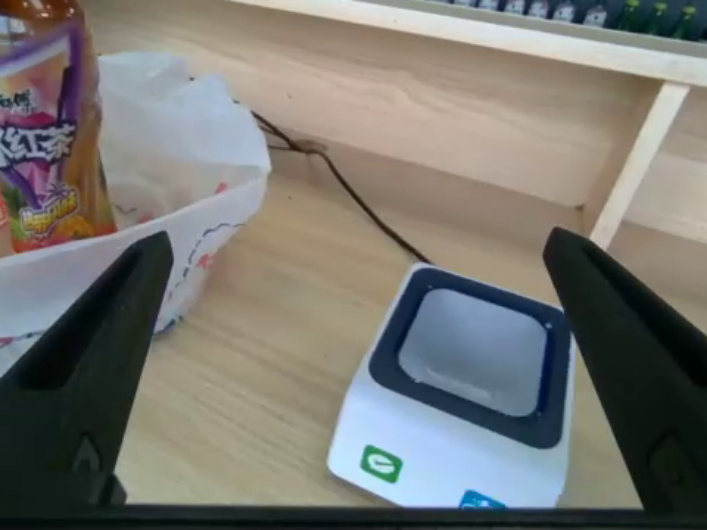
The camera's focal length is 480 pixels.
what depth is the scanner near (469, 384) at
The range from the camera to the scanner near (469, 384) is 8.7 inches.
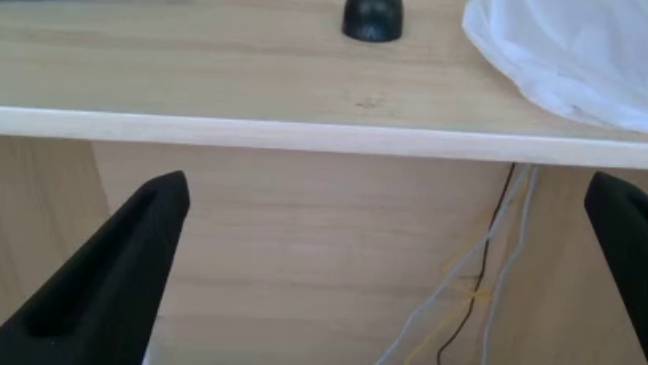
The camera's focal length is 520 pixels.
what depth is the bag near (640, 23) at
The range from the camera to the bag near (640, 23) is 10.7 inches.
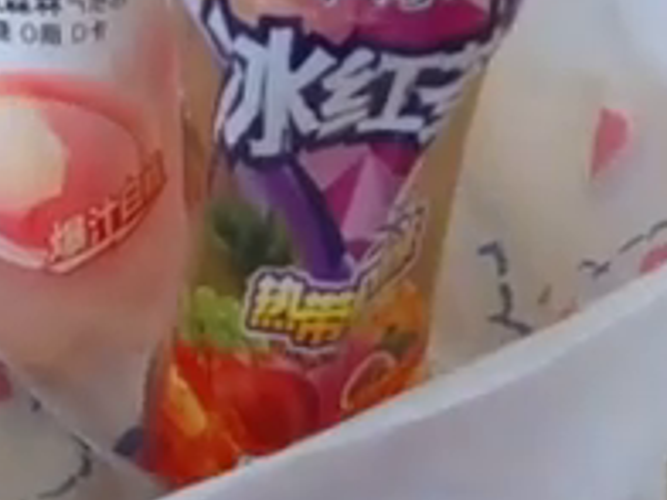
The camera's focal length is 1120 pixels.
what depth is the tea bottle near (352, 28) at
The range from the camera to the tea bottle near (352, 28) is 6.2 inches.
